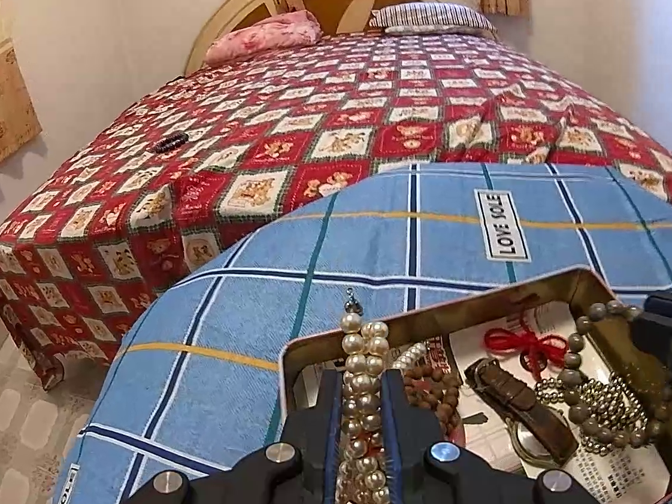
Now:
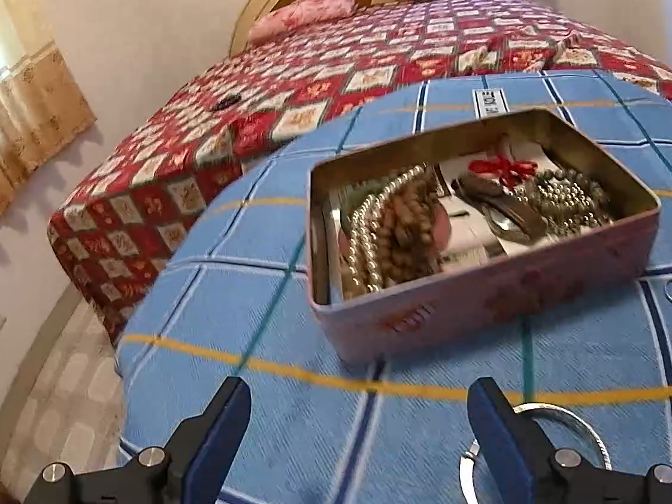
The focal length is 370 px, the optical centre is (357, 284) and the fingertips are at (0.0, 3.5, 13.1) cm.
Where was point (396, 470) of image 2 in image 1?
out of view
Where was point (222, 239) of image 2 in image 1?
[160, 412]
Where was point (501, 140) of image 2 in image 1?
[527, 303]
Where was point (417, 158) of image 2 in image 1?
[423, 332]
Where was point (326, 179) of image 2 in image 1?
[304, 355]
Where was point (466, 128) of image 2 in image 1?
[491, 295]
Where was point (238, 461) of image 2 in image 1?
out of view
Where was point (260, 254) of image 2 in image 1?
[212, 454]
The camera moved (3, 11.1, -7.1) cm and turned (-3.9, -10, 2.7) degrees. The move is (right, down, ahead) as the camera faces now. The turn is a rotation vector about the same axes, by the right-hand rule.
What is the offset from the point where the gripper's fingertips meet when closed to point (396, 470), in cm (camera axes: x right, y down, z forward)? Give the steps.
In image 1: out of view, so can't triangulate
Depth by eye ≈ 14.9 cm
Right of the camera ≈ 1.8 cm
Down from the camera ≈ 8.3 cm
Offset = (right, down, depth) - fingertips = (1.8, 8.3, 14.9) - (0.0, 3.5, 13.1) = (1.8, 4.8, 1.8) cm
Between the fingers? no
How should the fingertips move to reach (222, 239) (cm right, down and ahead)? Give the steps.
In image 1: (160, 412)
Lens distortion: too large to triangulate
Depth by eye ≈ 30.5 cm
Right of the camera ≈ -11.7 cm
Down from the camera ≈ -3.9 cm
Offset = (right, down, depth) - fingertips = (-11.7, -3.9, 30.5) - (0.0, 3.5, 13.1) = (-11.7, -7.4, 17.4) cm
Between the fingers? no
